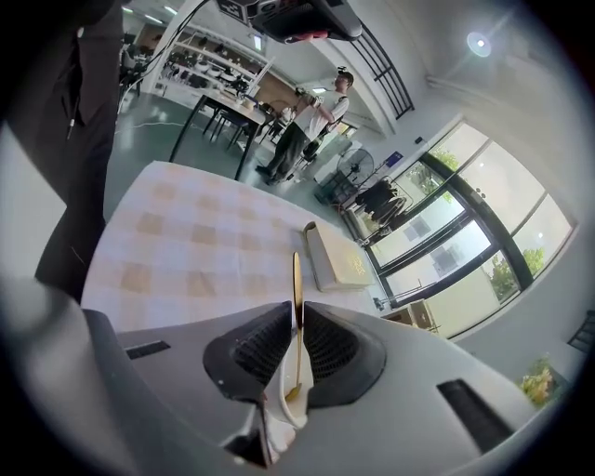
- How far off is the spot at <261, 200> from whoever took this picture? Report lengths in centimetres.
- around 29.6 centimetres
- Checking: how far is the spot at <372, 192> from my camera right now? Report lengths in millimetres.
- around 2839 millimetres
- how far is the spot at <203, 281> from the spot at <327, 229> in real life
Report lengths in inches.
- around 11.2 inches
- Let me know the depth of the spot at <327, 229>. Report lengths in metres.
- around 0.342 metres
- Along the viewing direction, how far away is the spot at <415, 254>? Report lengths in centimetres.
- around 225.4 centimetres
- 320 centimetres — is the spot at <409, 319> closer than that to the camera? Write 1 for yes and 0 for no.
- 1
